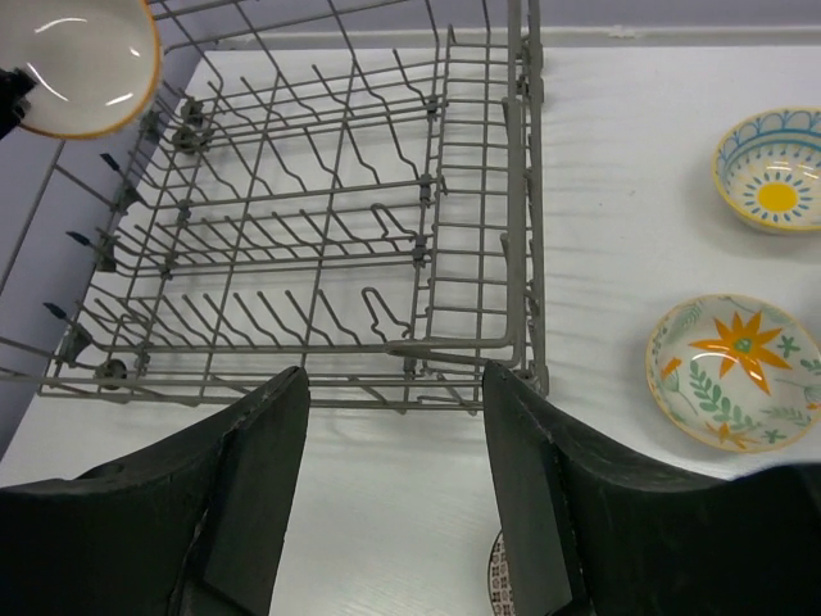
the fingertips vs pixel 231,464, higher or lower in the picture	higher
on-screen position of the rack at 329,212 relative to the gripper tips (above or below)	above
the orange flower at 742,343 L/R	right
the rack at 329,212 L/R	left
